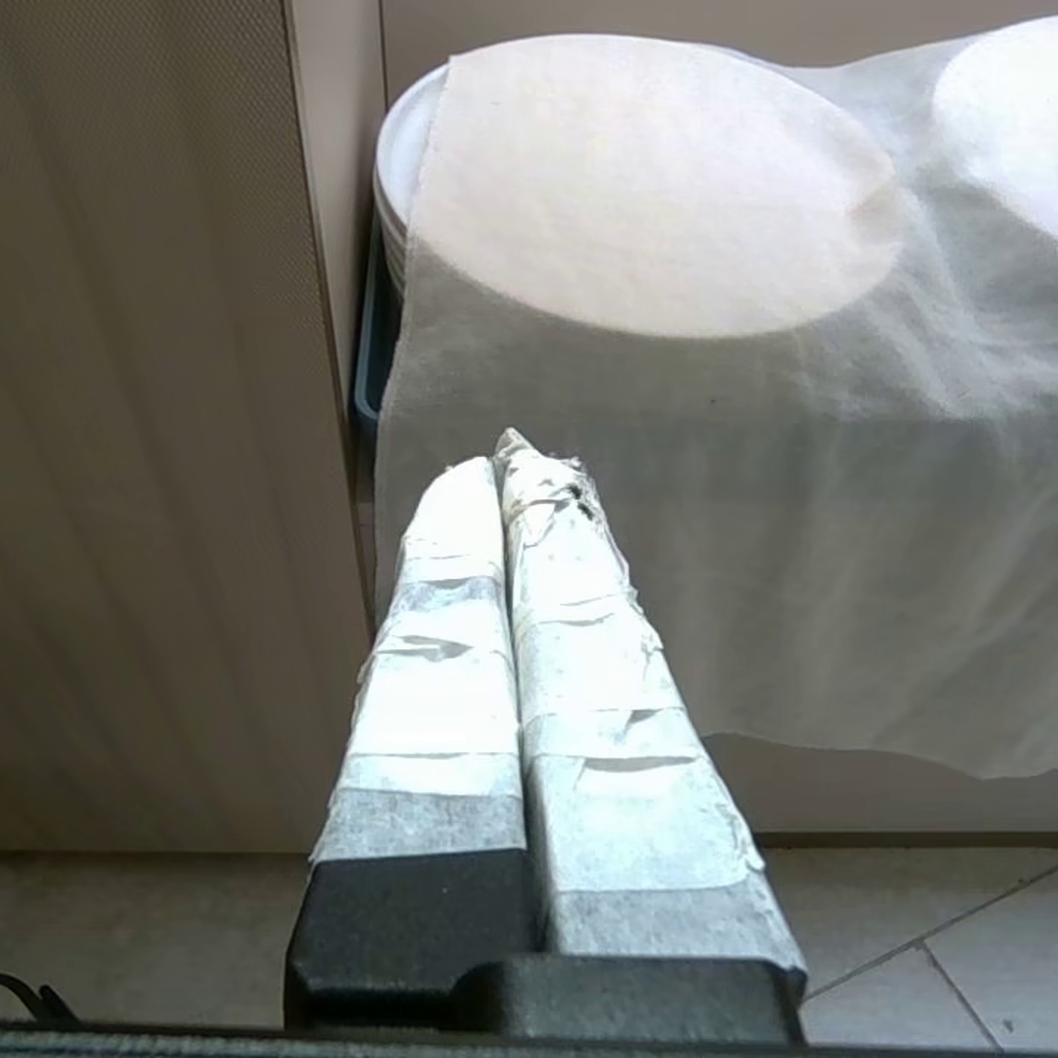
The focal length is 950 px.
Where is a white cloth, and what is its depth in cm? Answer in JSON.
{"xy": [957, 428], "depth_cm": 36.6}
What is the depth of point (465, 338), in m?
0.367
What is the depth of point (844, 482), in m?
0.383
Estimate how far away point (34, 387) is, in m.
0.343
